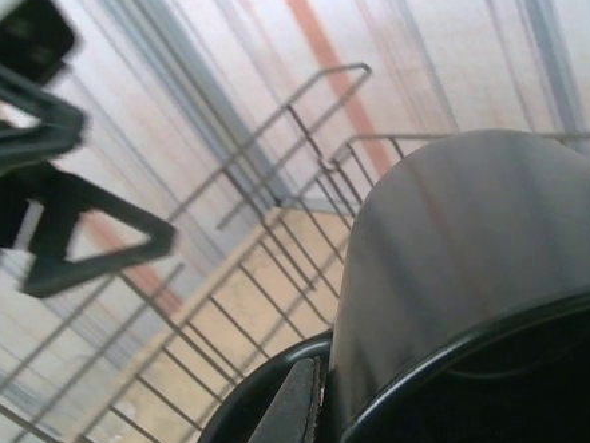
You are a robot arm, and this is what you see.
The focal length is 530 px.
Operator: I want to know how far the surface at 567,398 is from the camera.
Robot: 13.9 cm
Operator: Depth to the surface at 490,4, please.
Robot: 43.6 cm
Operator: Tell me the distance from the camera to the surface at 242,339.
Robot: 67.7 cm
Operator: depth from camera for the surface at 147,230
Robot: 27.1 cm
